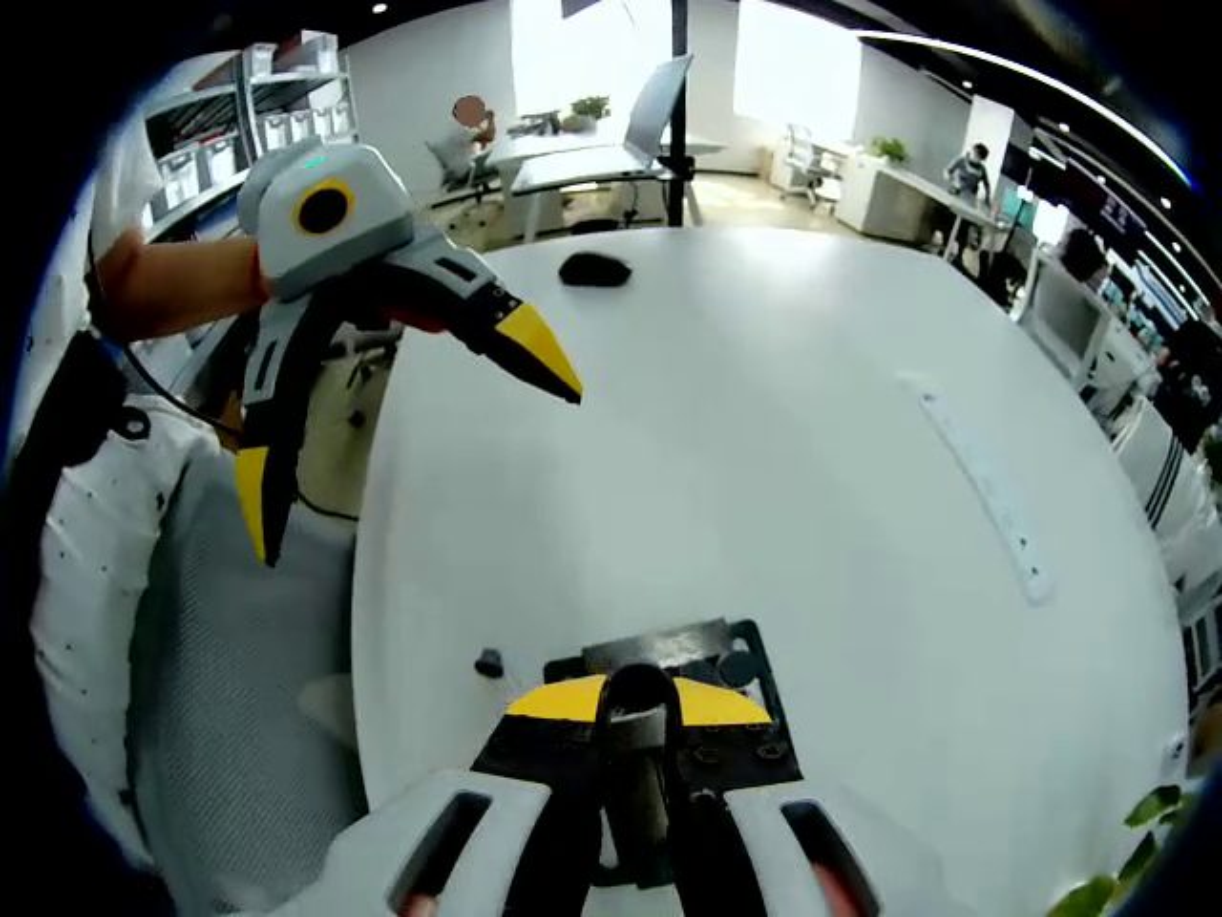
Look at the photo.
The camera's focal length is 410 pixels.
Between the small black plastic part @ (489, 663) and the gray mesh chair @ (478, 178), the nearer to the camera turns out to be the small black plastic part.
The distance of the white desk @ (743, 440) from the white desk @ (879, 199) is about 3871 millimetres.
